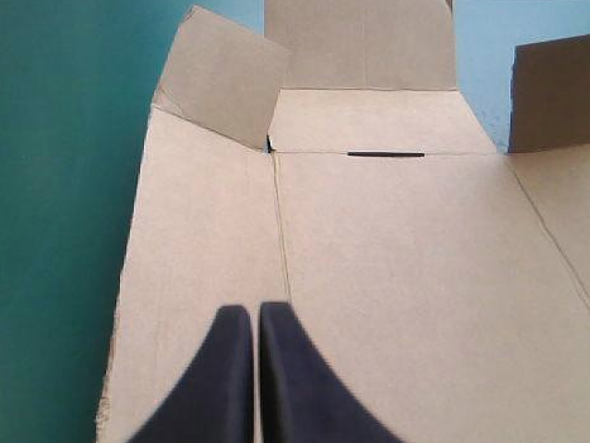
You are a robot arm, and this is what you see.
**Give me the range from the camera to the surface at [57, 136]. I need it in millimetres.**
484

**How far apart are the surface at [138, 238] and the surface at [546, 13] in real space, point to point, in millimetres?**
593

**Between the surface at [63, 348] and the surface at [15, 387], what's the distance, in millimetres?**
31

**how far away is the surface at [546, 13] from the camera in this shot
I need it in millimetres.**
734

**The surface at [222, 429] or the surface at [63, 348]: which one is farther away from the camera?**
surface at [63, 348]

